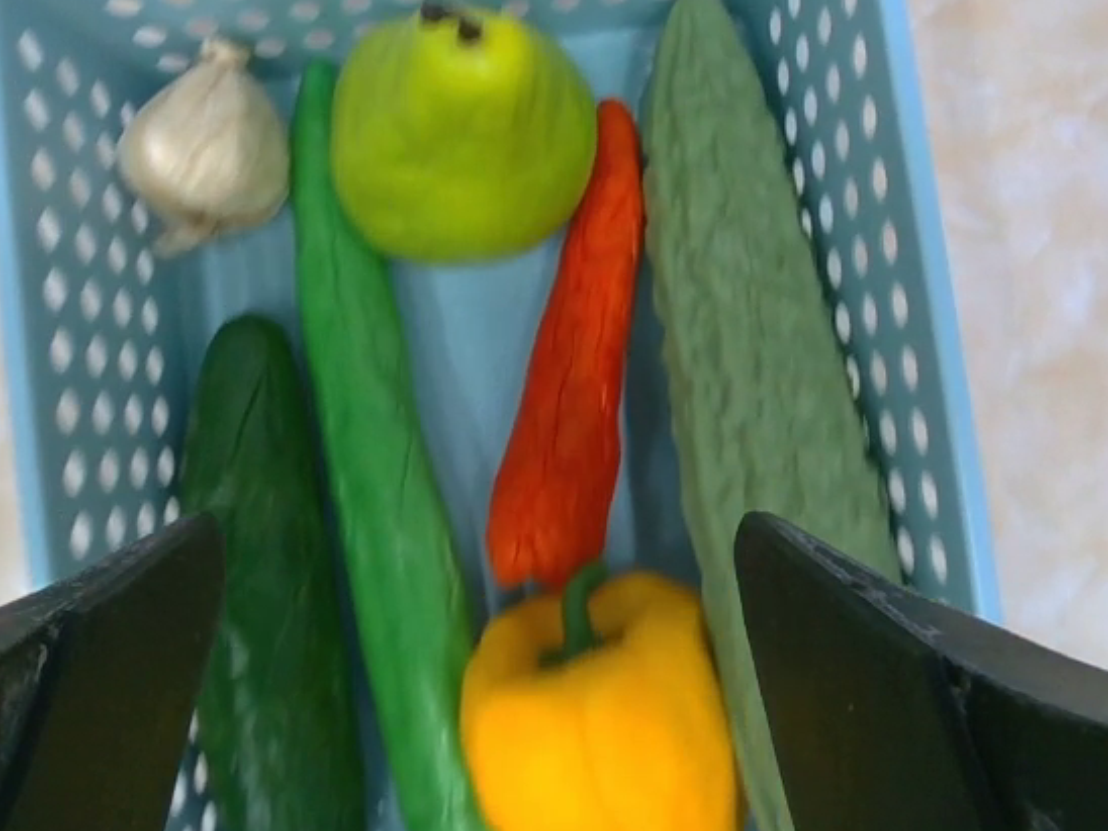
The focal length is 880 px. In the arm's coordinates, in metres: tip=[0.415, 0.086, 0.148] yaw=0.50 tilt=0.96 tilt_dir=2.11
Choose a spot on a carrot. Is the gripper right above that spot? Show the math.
Carrot: at (557, 474)
Where the gripper would land: (502, 516)
Gap right in the picture ≈ 0.015 m
Gap up in the picture ≈ 0.011 m
Picture right, in the arm's axes = (cos(yaw), sin(yaw)) = (cos(0.50), sin(0.50)) = (0.878, 0.479)
Picture up, in the arm's axes = (-sin(yaw), cos(yaw)) = (-0.479, 0.878)
Move = gap right × picture right + gap up × picture up = 0.015 × (0.878, 0.479) + 0.011 × (-0.479, 0.878) = (0.008, 0.017) m
Target = tip + move = (0.415, 0.086) + (0.008, 0.017) = (0.423, 0.103) m
Distance to move = √(0.008² + 0.017²) = 0.019 m
Lined up (within 0.02 m)? 0.019 < 0.02, so yes
